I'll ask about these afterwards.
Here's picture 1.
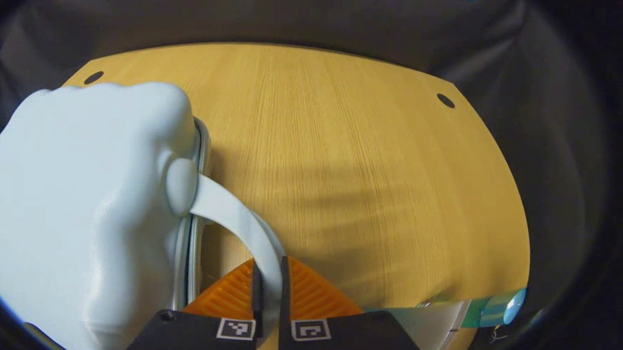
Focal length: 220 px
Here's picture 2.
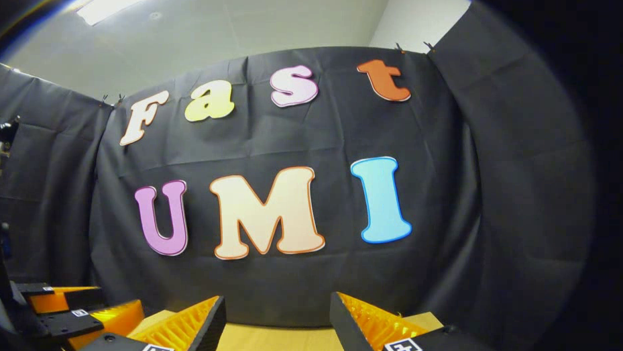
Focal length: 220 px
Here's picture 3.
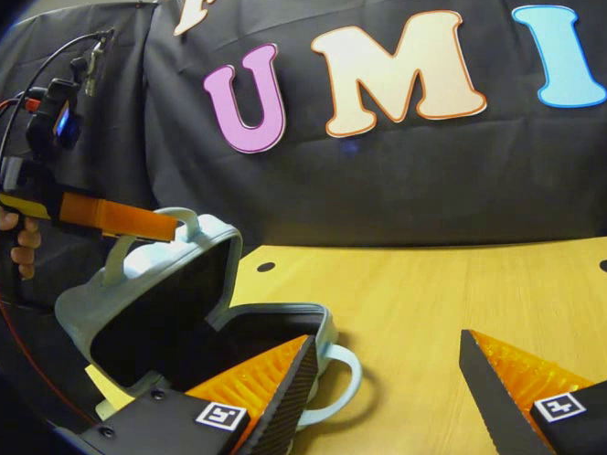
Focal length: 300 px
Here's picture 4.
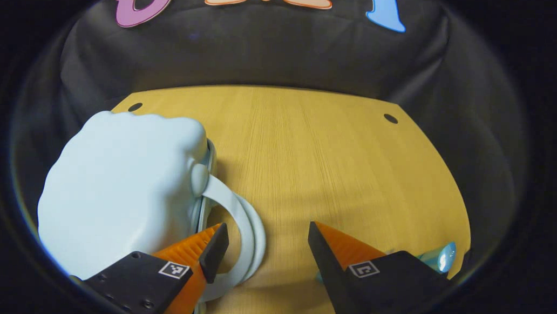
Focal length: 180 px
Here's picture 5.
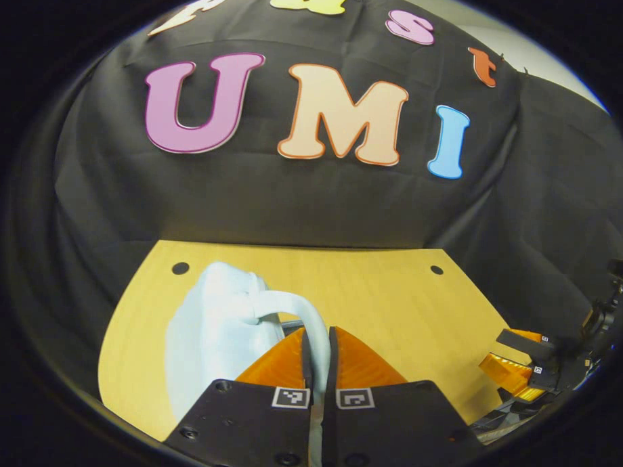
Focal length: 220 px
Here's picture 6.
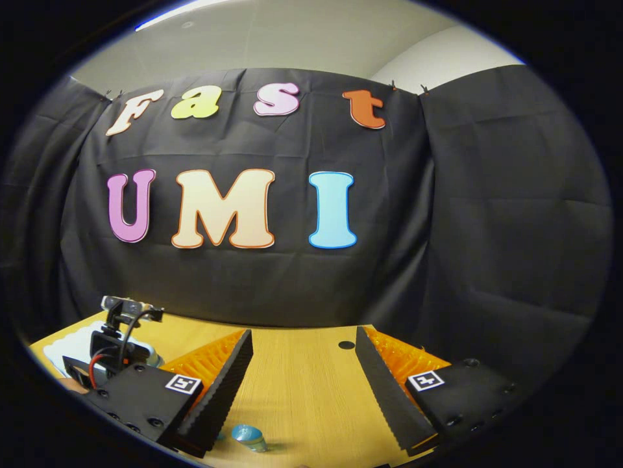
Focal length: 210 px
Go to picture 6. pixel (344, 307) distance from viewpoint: 0.765 m.
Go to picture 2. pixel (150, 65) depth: 1.245 m.
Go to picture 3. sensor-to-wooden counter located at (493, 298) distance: 0.437 m.
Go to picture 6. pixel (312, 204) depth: 0.739 m.
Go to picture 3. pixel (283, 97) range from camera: 0.699 m.
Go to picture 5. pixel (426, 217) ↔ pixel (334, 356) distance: 0.734 m.
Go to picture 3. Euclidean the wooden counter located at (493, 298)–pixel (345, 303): 0.292 m.
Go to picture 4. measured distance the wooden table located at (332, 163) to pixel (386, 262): 0.264 m.
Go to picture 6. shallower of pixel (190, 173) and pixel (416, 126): Pixel (190, 173).
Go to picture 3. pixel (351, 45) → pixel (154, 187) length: 0.945 m.
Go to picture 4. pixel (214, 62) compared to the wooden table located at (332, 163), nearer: The wooden table located at (332, 163).
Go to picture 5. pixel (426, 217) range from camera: 0.697 m.
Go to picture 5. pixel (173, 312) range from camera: 0.384 m.
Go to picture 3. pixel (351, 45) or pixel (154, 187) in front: Pixel (351, 45).
